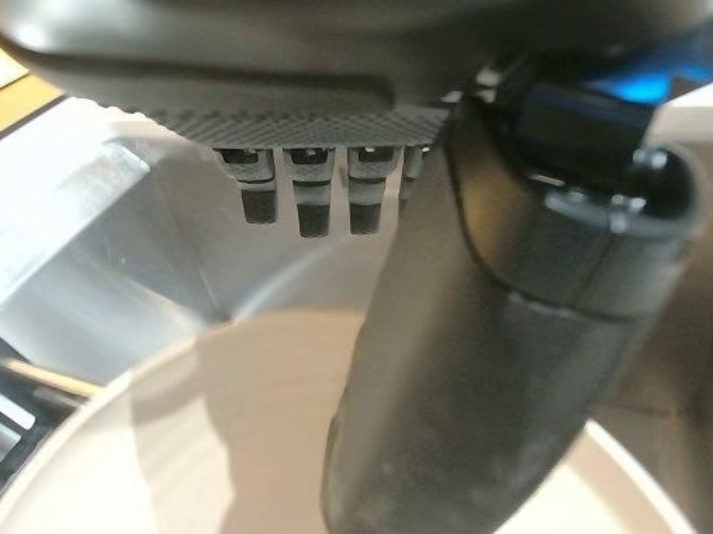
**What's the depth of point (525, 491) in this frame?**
6.4 cm

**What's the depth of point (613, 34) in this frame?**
4.9 cm

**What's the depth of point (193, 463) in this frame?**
15.9 cm

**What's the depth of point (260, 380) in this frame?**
15.4 cm

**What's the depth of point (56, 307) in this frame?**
29.7 cm

